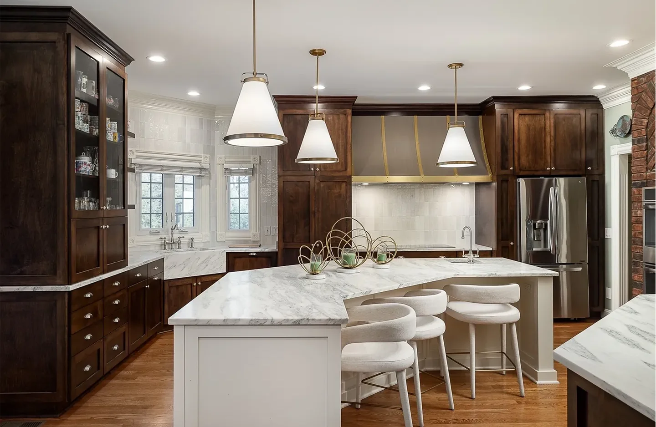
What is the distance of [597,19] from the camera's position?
3.30 meters

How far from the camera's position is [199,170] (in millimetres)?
5824

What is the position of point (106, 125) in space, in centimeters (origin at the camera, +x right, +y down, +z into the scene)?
(-175, -70, 359)

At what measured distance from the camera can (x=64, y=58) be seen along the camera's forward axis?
300 centimetres

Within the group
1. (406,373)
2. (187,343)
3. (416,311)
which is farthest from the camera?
(406,373)

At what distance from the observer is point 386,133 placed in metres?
5.81

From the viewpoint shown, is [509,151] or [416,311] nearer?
[416,311]

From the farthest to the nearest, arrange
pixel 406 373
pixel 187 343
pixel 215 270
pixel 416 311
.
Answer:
pixel 215 270, pixel 406 373, pixel 416 311, pixel 187 343

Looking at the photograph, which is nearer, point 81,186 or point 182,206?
point 81,186

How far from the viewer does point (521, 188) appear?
545 centimetres

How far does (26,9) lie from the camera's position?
295 cm

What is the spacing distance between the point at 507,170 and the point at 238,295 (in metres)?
4.07

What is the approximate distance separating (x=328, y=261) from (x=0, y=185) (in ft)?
7.66

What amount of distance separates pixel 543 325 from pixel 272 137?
2610 millimetres

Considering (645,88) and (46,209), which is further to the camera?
(645,88)

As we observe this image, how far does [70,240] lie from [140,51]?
1.78 meters

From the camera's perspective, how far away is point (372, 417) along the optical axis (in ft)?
9.68

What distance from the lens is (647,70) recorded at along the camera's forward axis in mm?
4086

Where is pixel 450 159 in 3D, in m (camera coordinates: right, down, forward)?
(1.02, -0.45, 3.78)

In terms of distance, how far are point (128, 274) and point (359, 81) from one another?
9.65 ft

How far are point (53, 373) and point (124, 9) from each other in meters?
2.45

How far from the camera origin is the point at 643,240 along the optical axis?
4.14 meters

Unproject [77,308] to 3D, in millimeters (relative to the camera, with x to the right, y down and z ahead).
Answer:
(-1698, 643, 3078)
